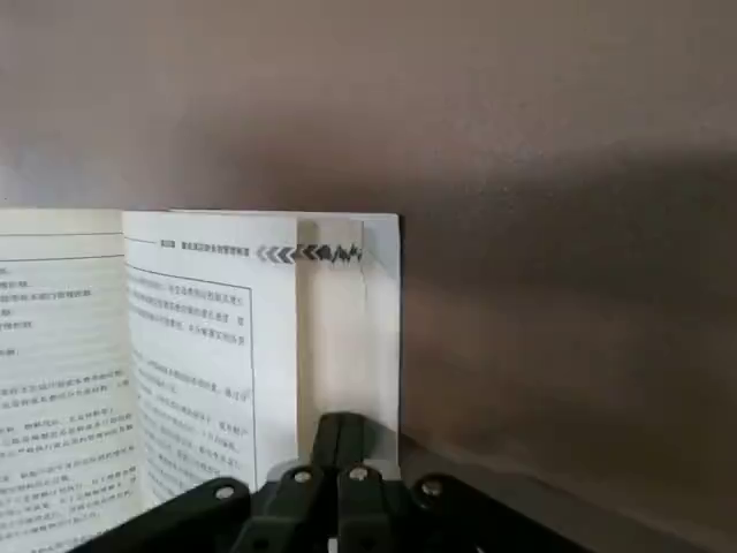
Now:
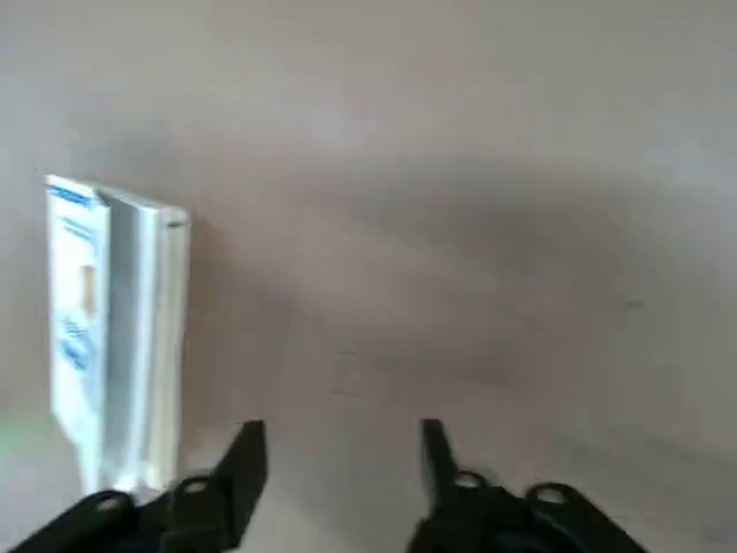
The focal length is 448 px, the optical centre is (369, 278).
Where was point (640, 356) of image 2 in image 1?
out of view
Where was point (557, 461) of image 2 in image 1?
out of view
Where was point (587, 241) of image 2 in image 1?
out of view
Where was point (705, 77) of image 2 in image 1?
out of view
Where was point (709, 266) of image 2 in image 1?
out of view
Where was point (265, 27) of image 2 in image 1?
out of view
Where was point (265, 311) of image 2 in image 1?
out of view
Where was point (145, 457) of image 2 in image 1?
out of view
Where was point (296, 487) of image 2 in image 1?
out of view
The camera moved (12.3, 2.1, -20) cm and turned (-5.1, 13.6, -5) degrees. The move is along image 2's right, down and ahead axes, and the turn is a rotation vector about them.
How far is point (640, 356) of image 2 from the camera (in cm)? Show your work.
Match in image 1: out of view, so can't triangulate
Depth ≈ 18.9 cm
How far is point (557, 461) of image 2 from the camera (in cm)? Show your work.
Match in image 1: out of view, so can't triangulate
Depth ≈ 21.2 cm
